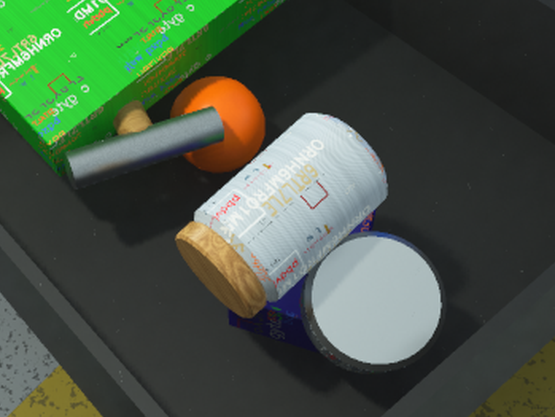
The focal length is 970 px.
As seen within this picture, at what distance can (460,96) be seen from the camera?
0.794 meters

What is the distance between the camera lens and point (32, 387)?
64.8 centimetres

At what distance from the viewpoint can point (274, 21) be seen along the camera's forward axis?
0.841 meters

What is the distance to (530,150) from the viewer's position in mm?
764

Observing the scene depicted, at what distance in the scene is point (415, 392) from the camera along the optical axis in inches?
20.68

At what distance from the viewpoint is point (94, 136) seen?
26.09 inches
